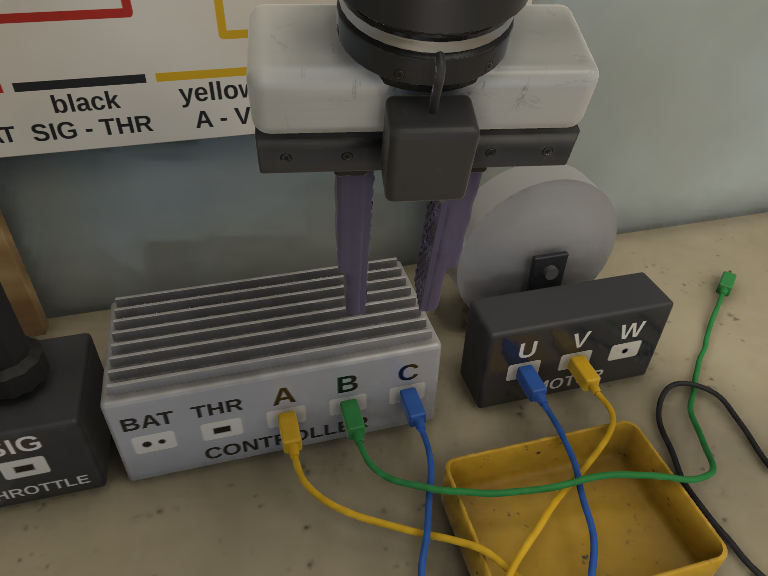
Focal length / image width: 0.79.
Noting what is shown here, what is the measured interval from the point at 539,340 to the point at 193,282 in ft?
1.125

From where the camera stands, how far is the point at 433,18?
186mm

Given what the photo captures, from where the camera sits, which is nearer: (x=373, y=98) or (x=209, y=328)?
(x=373, y=98)

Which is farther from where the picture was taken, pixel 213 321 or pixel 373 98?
pixel 213 321

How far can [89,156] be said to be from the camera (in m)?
0.509

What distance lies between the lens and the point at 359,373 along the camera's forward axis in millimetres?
440

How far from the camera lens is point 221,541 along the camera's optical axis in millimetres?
414

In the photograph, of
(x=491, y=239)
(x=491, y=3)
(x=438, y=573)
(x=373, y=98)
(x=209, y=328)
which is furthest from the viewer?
(x=491, y=239)

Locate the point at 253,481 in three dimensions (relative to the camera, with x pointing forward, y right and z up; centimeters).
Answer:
(45.0, -9.6, -14.2)

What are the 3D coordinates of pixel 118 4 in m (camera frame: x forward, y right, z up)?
(0.414, -0.179, 0.191)

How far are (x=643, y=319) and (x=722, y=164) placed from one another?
1.077 feet

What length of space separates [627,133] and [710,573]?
0.433 m

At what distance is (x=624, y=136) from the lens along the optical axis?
644mm

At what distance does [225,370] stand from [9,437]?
0.139 meters

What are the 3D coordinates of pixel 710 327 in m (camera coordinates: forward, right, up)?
(0.587, 0.312, -0.038)

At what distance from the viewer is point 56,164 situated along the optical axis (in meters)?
0.506

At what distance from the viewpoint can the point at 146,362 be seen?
425 millimetres

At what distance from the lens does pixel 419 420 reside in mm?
442

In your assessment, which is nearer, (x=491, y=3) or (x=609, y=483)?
(x=491, y=3)

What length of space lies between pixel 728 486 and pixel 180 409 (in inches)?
15.79

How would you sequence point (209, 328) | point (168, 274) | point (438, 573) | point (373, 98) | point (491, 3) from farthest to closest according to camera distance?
point (168, 274)
point (209, 328)
point (438, 573)
point (373, 98)
point (491, 3)

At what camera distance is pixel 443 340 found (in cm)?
57.2

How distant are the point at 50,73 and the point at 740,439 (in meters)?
0.587
